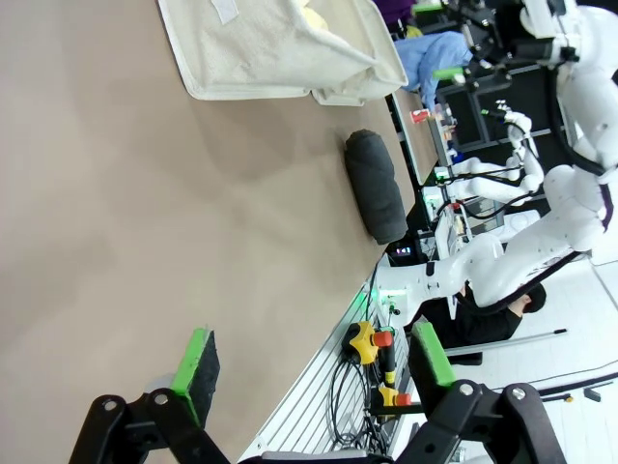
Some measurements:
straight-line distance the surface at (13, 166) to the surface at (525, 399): 27.6 centimetres
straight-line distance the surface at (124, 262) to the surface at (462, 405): 22.8 centimetres
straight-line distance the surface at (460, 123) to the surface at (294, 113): 447.8 centimetres
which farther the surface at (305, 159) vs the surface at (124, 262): the surface at (305, 159)
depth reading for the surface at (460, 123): 423.7 centimetres
